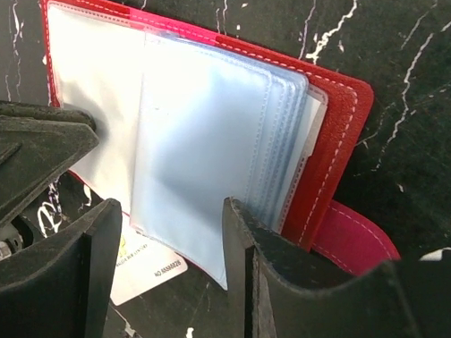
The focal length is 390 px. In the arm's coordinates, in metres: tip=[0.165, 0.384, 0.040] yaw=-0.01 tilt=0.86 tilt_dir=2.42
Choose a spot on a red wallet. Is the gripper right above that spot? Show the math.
Red wallet: pixel (351, 230)
Spot straight below the gripper: (193, 195)
Gap right in the image ≈ 0.060 m
Gap up in the image ≈ 0.002 m
Image right, in the arm's axes = (cos(yaw), sin(yaw)) = (cos(-0.01), sin(-0.01)) = (1.000, -0.010)
Image up, in the arm's axes = (-sin(yaw), cos(yaw)) = (0.010, 1.000)
Move = gap right · image right + gap up · image up = 0.060 · (1.000, -0.010) + 0.002 · (0.010, 1.000) = (0.060, 0.001) m
Goal = tip + move = (0.165, 0.384) + (0.060, 0.001) = (0.225, 0.385) m
Length of the move = √(0.060² + 0.001²) = 0.060 m
Lined up (within 0.02 m)? 0.060 ≥ 0.02, so no
